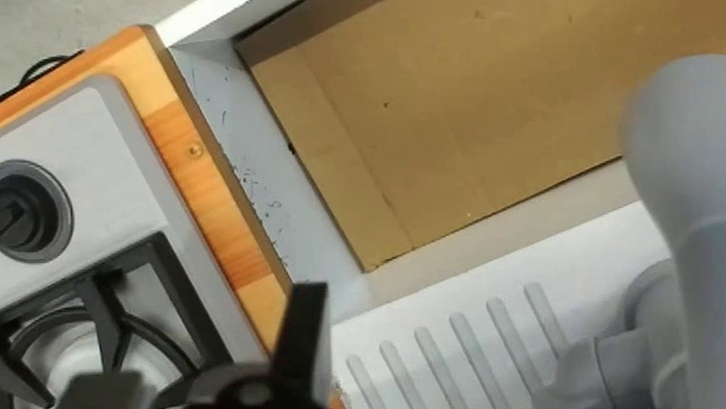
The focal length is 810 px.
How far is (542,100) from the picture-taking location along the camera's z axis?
0.41 meters

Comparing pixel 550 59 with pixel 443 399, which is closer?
pixel 443 399

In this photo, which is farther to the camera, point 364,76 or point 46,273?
point 364,76

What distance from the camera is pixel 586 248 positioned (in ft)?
1.10

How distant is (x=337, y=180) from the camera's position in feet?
1.47

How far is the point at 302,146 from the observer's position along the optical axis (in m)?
0.45

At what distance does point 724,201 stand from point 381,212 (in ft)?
0.98

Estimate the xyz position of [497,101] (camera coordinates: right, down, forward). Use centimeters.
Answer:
(7.0, -5.4, 41.8)

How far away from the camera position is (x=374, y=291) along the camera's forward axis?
15.94 inches

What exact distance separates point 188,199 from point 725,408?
280 mm

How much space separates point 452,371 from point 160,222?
0.479 ft

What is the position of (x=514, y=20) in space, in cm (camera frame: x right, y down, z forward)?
(7.6, -9.2, 40.4)

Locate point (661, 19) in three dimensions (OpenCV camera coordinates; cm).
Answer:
(14.6, -9.0, 38.9)

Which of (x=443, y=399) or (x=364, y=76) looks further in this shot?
(x=364, y=76)

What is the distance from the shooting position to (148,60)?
36.4 cm

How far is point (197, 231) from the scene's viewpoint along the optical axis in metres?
0.37

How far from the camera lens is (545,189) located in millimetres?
431

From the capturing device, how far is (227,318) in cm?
36.9

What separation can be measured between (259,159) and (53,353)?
13.0 centimetres

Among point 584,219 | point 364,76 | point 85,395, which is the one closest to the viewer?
point 85,395

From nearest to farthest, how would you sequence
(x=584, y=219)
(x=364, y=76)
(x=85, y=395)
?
(x=85, y=395), (x=584, y=219), (x=364, y=76)

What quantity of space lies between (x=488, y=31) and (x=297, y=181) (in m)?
0.13

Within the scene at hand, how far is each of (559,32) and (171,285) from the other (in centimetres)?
22.2
